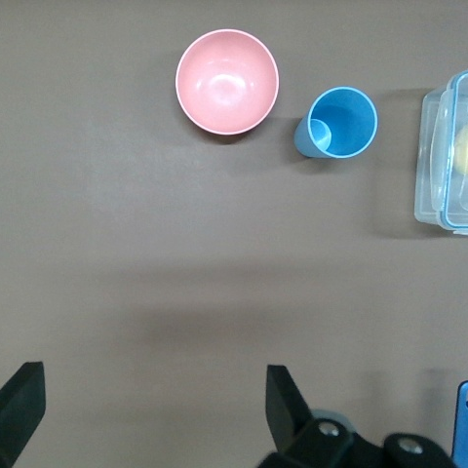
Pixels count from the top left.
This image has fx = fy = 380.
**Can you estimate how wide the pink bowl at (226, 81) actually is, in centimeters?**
13.6 centimeters

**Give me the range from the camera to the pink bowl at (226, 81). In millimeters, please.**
528 millimeters

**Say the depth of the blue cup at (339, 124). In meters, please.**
0.510 meters

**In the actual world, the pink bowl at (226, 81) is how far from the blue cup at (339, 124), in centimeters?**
16.6 centimeters

